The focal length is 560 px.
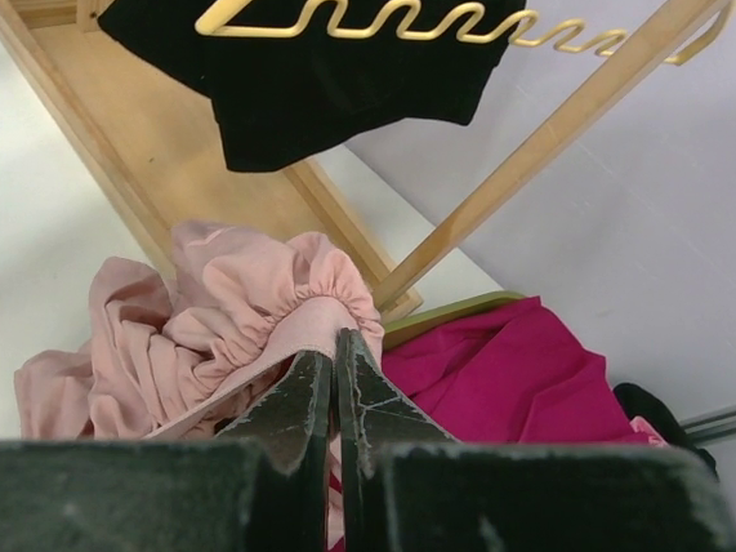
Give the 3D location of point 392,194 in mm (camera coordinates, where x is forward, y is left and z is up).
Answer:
(820, -35, 120)

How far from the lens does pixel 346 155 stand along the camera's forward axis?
81.6 cm

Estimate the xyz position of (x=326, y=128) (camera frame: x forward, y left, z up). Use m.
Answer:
(0.486, 0.037, 0.129)

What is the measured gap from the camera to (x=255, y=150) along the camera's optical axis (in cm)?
47.1

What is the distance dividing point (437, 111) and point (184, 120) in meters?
0.34

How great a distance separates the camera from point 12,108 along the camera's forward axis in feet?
1.98

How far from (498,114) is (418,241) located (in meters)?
0.20

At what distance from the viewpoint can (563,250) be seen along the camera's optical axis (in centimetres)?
75.8

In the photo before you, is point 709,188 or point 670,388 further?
point 670,388

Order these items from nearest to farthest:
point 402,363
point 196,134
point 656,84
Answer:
point 402,363 → point 656,84 → point 196,134

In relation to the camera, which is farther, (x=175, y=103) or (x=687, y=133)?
(x=175, y=103)

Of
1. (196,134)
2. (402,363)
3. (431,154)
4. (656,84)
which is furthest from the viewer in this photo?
(431,154)

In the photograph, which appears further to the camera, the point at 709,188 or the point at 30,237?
the point at 709,188

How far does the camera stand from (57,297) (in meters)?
0.53

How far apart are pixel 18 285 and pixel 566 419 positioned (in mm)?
548

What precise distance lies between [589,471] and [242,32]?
1.193 ft

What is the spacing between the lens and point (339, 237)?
2.341 ft

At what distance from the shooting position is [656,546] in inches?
1.23

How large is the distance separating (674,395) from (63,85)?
0.89 m

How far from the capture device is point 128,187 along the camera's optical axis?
58.2cm

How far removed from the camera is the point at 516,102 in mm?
673

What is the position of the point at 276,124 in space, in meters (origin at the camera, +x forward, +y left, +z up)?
(0.455, 0.076, 0.125)

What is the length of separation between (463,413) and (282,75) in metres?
0.34
